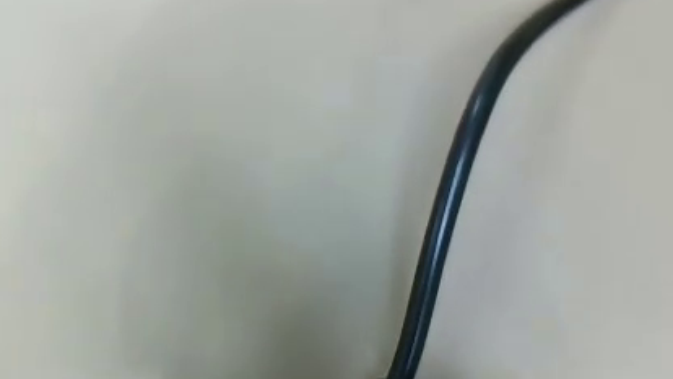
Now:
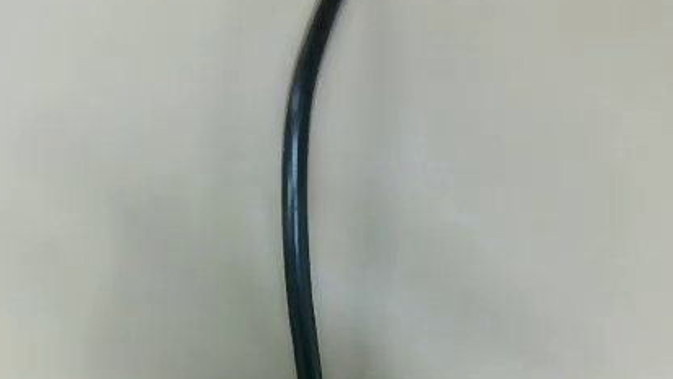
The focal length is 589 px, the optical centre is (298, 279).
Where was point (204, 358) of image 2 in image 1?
out of view
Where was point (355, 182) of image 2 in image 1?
out of view
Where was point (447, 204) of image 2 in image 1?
out of view
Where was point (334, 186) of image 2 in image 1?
out of view
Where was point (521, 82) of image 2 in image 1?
out of view
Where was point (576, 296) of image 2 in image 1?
out of view
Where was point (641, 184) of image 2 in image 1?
out of view
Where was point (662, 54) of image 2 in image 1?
out of view
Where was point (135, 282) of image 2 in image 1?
out of view
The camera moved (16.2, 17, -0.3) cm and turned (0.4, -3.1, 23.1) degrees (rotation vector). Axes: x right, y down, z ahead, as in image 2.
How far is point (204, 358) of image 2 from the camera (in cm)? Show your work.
Same point in image 1: out of view, so can't triangulate
Depth ~ 16.9 cm
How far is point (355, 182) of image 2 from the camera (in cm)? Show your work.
Same point in image 1: out of view, so can't triangulate
Depth ~ 16.5 cm
